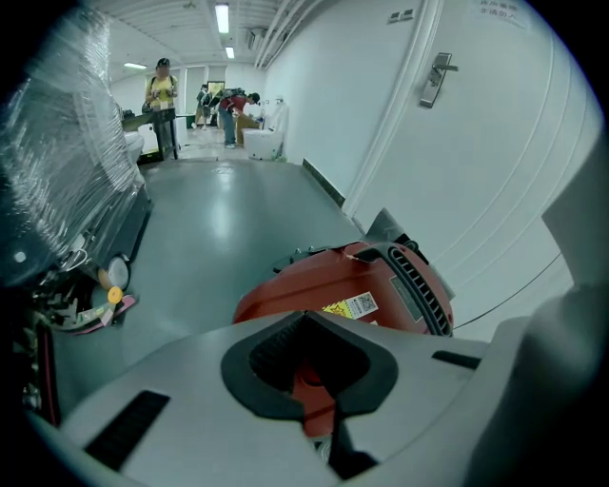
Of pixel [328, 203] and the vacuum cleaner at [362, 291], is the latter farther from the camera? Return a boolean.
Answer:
False
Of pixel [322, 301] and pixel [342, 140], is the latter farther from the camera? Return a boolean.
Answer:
True
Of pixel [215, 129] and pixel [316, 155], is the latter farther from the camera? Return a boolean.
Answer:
False
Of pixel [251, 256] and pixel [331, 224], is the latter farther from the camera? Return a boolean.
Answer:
True
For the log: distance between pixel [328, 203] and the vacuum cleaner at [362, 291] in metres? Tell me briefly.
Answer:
The distance of pixel [328, 203] from the vacuum cleaner at [362, 291] is about 1.088m.
